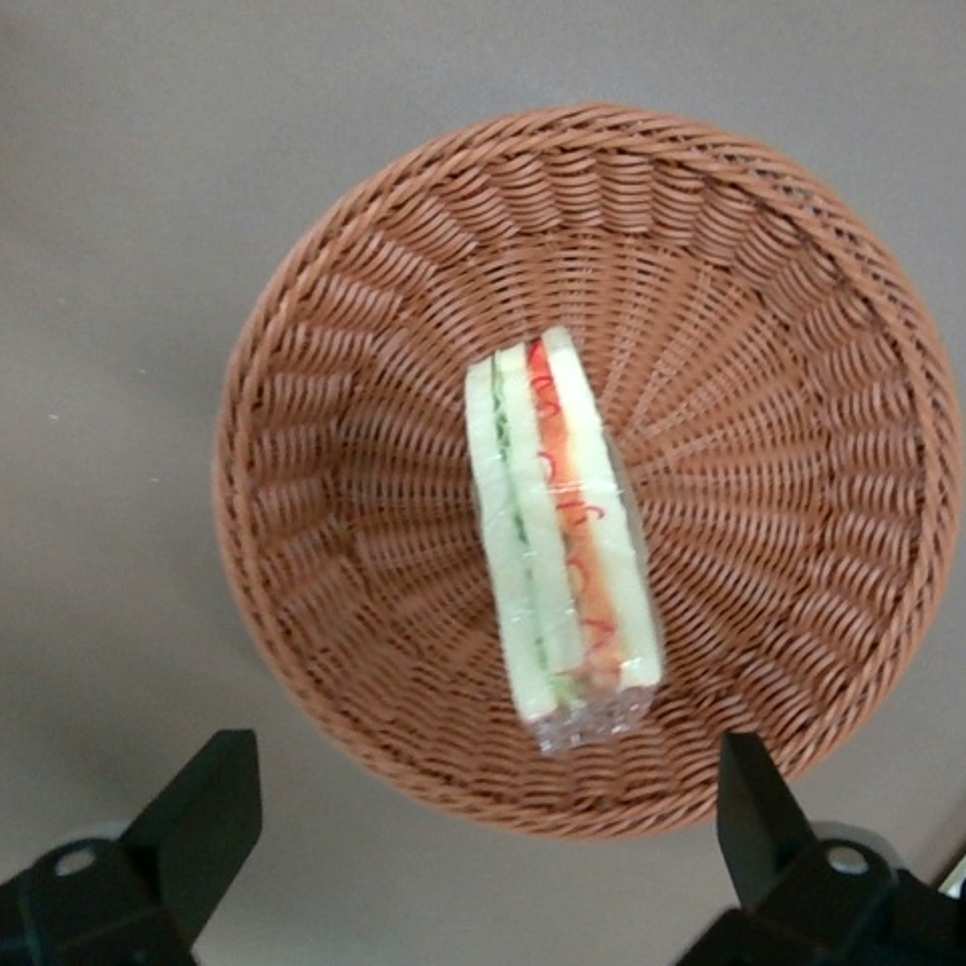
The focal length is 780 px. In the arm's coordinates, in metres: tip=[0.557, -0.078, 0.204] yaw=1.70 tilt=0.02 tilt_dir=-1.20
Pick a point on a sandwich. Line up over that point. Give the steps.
Sandwich: at (562, 540)
Where the gripper would land: (520, 605)
Offset right in the picture ≈ 0.014 m
Offset up in the picture ≈ 0.019 m
Picture right, in the arm's axes = (cos(yaw), sin(yaw)) = (cos(1.70), sin(1.70)) = (-0.129, 0.992)
Picture up, in the arm's axes = (-sin(yaw), cos(yaw)) = (-0.992, -0.129)
Move = offset right * picture right + offset up * picture up = 0.014 * (-0.129, 0.992) + 0.019 * (-0.992, -0.129) = (-0.021, 0.011) m
Goal = tip + move = (0.557, -0.078) + (-0.021, 0.011) = (0.536, -0.067) m
Distance to move = sqrt((-0.021)^2 + 0.011^2) = 0.024 m
Lined up already (within 0.02 m)? 0.024 >= 0.02, so no
